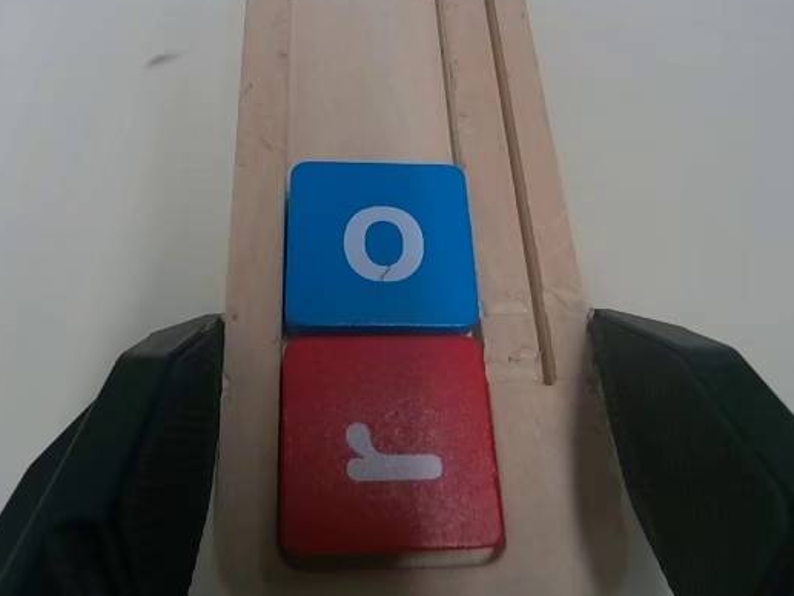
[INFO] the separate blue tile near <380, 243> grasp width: 0.031 metres
